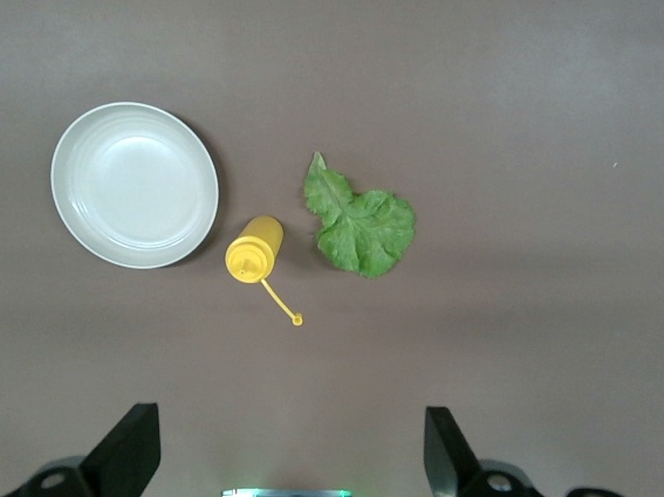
(1) Camera distance of point [478, 179]?
Solution: Estimated at 22 inches.
(2) Tell me the distance between the camera and point [488, 87].
Solution: I'd estimate 21 inches.
(3) Can you tell how far point [247, 142] is from the camera?
Solution: Roughly 22 inches.
(4) Range to point [356, 339]?
Solution: Around 24 inches.
(5) Range to point [308, 9]?
Solution: Looks like 20 inches.
